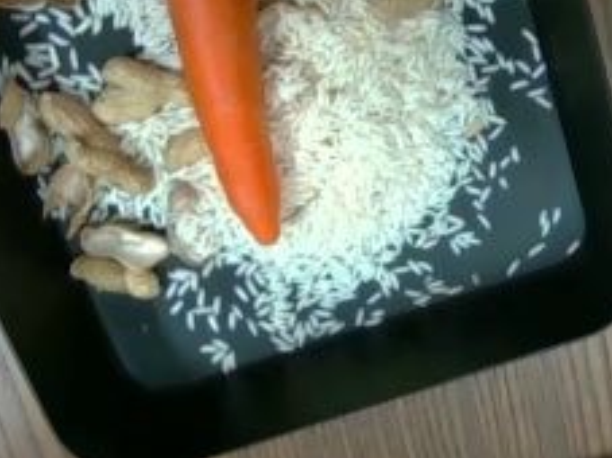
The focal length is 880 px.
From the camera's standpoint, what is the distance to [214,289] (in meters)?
0.31

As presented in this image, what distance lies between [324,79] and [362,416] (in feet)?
0.41

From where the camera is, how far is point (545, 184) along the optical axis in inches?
11.37

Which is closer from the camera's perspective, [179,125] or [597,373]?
[179,125]

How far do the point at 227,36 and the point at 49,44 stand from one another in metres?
0.06

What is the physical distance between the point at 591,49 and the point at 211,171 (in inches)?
4.92

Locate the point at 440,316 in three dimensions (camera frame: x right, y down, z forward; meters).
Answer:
(0.047, 0.030, 0.301)

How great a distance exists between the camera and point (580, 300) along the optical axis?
0.916 ft

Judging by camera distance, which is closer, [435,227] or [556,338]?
[556,338]

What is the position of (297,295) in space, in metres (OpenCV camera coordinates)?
(-0.001, 0.022, 0.304)

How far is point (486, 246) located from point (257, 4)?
108 millimetres

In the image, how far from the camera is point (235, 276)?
304 millimetres

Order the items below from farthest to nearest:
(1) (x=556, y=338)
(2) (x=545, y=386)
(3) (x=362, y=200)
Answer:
1. (2) (x=545, y=386)
2. (3) (x=362, y=200)
3. (1) (x=556, y=338)

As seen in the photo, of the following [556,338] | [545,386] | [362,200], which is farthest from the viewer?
[545,386]

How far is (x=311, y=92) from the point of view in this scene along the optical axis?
276 millimetres

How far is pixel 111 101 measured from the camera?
287mm

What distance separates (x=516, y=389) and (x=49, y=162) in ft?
0.57

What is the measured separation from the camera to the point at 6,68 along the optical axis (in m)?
0.29

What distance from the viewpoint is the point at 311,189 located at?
0.29m

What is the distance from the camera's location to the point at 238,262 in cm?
30.2

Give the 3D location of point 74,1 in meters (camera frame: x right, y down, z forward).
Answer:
(-0.067, -0.068, 0.283)

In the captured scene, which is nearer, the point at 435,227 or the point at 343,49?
the point at 343,49

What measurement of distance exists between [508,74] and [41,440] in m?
0.20
